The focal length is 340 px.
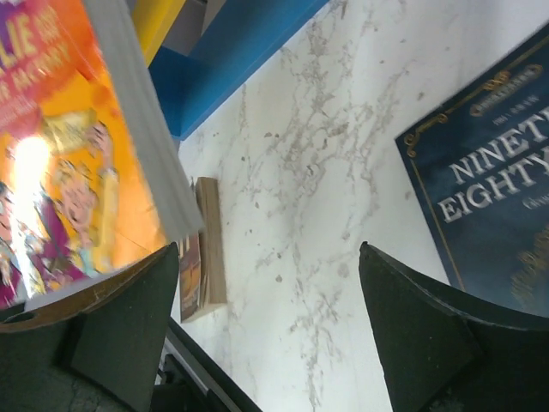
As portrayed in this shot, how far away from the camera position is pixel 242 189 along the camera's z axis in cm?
46.6

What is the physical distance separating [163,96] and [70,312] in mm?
675

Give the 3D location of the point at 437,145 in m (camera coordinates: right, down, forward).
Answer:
(0.111, -0.042, 0.225)

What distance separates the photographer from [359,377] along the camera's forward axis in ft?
0.864

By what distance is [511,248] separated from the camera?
0.180m

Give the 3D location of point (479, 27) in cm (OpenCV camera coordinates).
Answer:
(14.5, -12.5, 23.2)

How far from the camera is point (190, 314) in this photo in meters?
0.488

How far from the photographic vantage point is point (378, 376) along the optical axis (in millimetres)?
251

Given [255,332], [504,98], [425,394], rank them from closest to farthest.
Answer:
[425,394]
[504,98]
[255,332]

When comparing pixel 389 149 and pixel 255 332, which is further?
pixel 255 332

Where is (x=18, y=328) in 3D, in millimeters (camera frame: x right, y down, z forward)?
(-49, 23, 63)

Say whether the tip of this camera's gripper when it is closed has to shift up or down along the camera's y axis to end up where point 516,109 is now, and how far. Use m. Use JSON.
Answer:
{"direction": "up", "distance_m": 0.076}

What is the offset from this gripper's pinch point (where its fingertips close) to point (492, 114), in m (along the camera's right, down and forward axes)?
(0.133, -0.076, 0.049)

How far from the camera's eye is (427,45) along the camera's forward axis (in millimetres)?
263

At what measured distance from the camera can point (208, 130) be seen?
60.0 centimetres

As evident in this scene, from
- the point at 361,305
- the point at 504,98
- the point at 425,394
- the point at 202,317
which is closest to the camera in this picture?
the point at 425,394

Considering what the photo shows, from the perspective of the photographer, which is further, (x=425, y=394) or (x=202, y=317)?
(x=202, y=317)

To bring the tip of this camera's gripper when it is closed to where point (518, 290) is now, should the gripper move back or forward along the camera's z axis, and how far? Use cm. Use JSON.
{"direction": "forward", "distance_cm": 2.6}

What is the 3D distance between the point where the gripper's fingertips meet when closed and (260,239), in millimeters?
262

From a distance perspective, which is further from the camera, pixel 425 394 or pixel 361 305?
pixel 361 305

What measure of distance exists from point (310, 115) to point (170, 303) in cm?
28.5

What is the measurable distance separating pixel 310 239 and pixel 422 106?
0.156m

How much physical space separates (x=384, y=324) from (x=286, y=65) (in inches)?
15.05

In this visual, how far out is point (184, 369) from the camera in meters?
0.505

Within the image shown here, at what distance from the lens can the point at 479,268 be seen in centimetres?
19.2

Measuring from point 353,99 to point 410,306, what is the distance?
263 mm

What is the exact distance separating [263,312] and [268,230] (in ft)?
0.309
